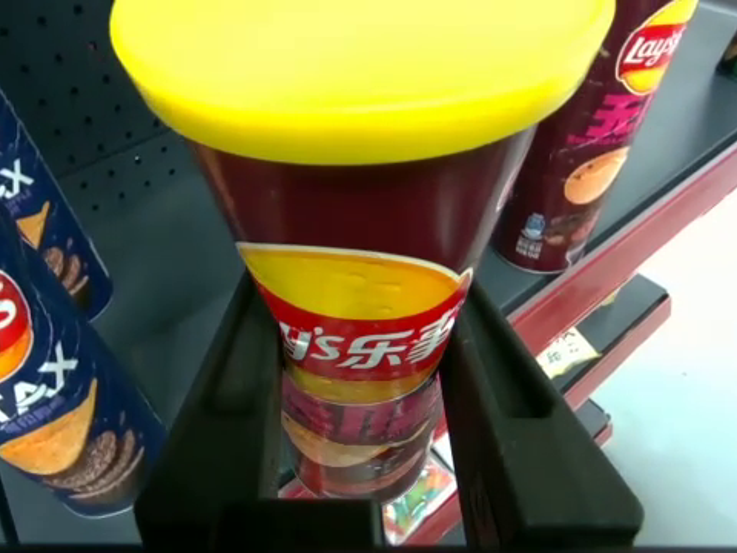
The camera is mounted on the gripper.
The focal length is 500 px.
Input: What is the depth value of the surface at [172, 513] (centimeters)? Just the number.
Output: 6
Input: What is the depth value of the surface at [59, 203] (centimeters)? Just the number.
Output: 29
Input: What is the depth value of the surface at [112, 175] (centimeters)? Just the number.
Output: 41
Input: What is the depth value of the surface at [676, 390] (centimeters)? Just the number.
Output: 133
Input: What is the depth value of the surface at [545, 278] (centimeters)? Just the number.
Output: 36
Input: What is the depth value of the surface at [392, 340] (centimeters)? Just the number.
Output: 9
